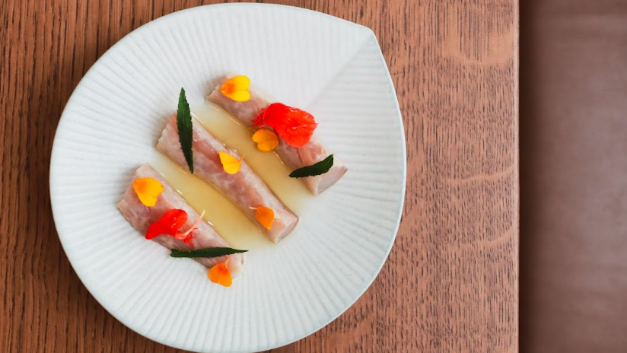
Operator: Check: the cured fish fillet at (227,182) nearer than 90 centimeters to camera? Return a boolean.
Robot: true
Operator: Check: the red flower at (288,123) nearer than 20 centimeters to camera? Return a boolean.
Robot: false
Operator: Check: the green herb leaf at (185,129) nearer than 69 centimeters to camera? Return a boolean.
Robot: true
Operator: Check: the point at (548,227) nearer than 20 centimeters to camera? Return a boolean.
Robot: false
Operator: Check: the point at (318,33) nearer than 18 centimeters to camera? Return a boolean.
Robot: false
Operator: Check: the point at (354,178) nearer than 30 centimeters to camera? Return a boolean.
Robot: false
